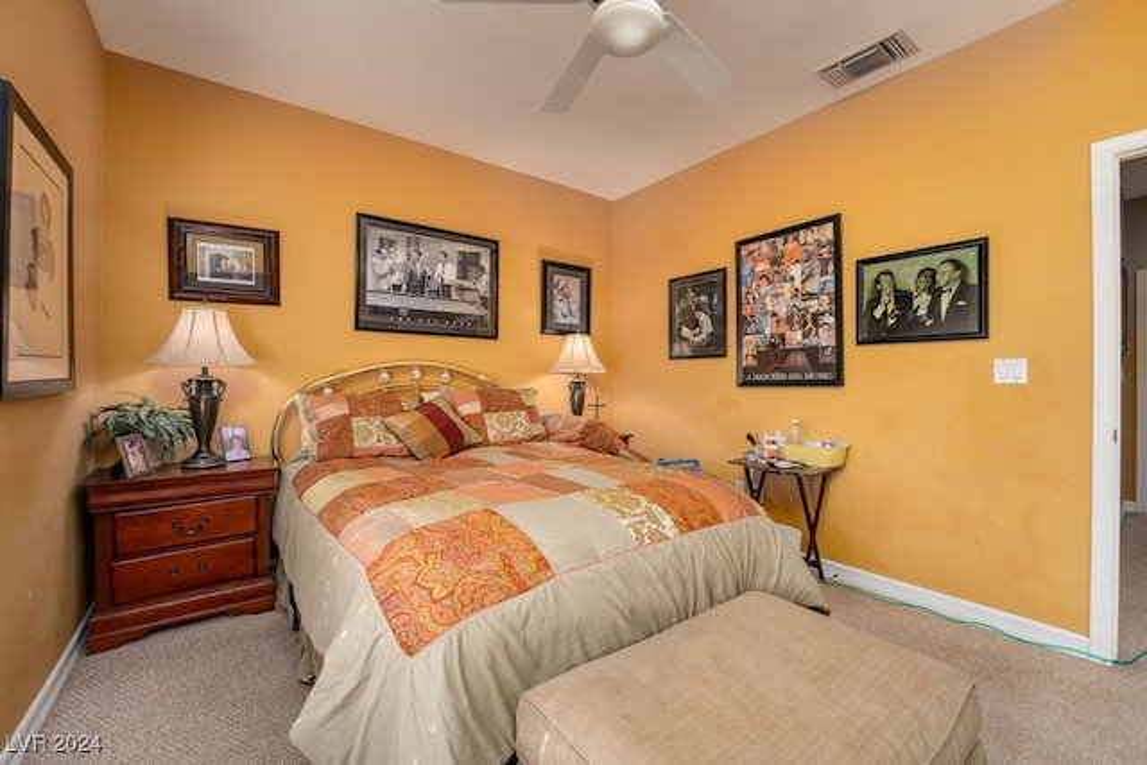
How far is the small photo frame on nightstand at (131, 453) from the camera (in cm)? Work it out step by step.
Opposite edges: (128, 434), (138, 476)
Actual size ≈ 19.7 cm
Apparent size = √((138 - 128)² + (476 - 434)²) = 43 px
Focal length ≈ 500 px
Distance from the camera = focal length · actual size / apparent size = 500 · 19.7 / 43 = 229.1 cm
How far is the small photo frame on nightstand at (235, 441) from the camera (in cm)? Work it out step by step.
Opposite edges: (235, 425), (235, 462)
Actual size ≈ 20.4 cm
Apparent size = 462 - 425 = 37 px
Distance from the camera = focal length · actual size / apparent size = 500 · 20.4 / 37 = 275.7 cm
